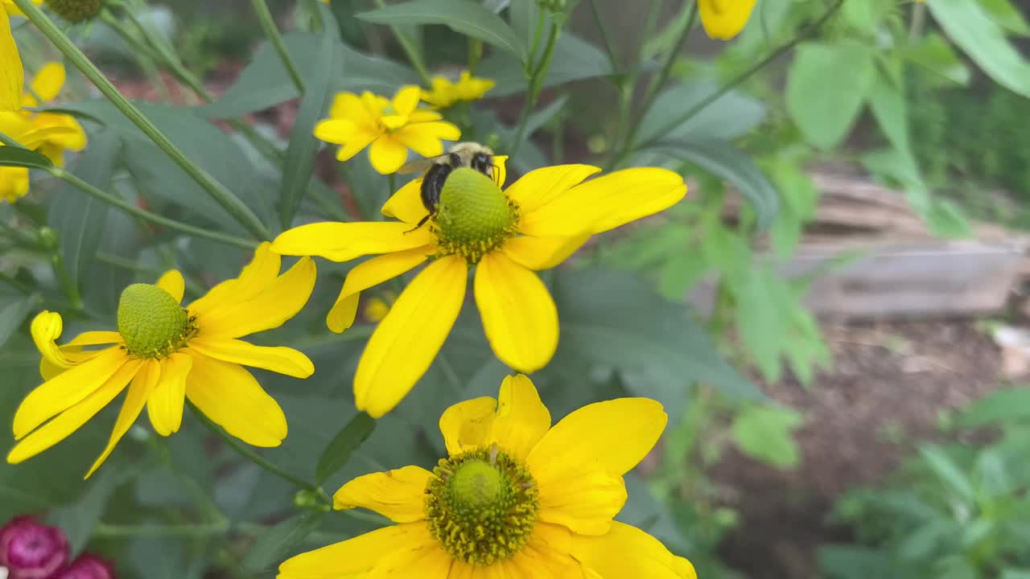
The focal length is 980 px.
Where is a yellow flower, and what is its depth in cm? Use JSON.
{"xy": [508, 499], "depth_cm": 18.8}
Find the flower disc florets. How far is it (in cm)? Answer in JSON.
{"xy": [481, 506], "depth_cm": 18.3}
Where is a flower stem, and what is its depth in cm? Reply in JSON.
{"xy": [148, 215], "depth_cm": 21.3}
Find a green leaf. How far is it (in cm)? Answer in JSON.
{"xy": [84, 206], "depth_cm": 25.0}
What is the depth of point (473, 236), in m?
0.196
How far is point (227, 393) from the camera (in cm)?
19.0
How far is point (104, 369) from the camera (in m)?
0.194
